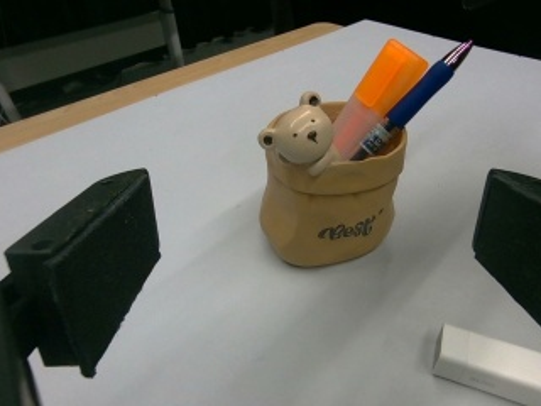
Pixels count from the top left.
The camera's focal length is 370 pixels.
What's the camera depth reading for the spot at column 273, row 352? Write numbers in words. nineteen centimetres
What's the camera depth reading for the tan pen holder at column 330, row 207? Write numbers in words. nineteen centimetres
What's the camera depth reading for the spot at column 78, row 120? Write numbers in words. forty-three centimetres
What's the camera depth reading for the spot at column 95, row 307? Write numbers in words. seven centimetres
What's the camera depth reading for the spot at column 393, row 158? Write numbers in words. nineteen centimetres
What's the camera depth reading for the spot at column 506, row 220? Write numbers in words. eight centimetres
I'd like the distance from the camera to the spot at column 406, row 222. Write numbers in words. twenty-six centimetres
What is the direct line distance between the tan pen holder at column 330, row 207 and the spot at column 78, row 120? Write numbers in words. thirty-five centimetres
